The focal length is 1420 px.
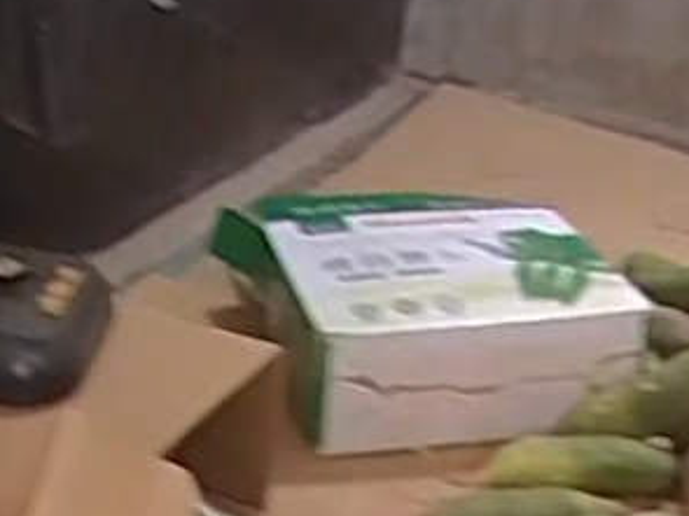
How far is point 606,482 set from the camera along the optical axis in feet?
4.614

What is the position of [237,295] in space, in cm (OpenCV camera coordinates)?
(-12.8, 4.4, 169.0)

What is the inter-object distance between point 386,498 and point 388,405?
0.092m

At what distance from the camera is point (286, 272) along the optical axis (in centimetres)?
160.7

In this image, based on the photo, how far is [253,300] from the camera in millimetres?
1676

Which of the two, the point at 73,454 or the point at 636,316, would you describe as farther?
the point at 636,316

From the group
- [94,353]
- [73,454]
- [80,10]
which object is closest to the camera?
[73,454]

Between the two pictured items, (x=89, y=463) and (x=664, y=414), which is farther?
(x=664, y=414)

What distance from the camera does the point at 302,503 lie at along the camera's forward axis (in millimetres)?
1387

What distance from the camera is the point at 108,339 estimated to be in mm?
1238

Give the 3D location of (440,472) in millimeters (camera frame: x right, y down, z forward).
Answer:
(97, 217, 1461)

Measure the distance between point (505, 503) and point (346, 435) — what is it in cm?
18.9

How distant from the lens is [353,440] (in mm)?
1449

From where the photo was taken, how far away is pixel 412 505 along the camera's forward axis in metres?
1.433

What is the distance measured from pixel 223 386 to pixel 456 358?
0.279 metres

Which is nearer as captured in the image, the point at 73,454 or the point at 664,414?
the point at 73,454

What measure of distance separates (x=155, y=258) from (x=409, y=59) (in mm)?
949

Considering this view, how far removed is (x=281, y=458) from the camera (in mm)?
1383

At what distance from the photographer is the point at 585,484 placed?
4.596ft

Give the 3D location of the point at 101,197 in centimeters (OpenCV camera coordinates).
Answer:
(-30.0, -7.5, 174.2)

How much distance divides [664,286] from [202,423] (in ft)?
2.437

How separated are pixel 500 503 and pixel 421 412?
0.156m

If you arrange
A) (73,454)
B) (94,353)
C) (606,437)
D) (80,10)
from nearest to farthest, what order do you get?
(73,454)
(80,10)
(94,353)
(606,437)
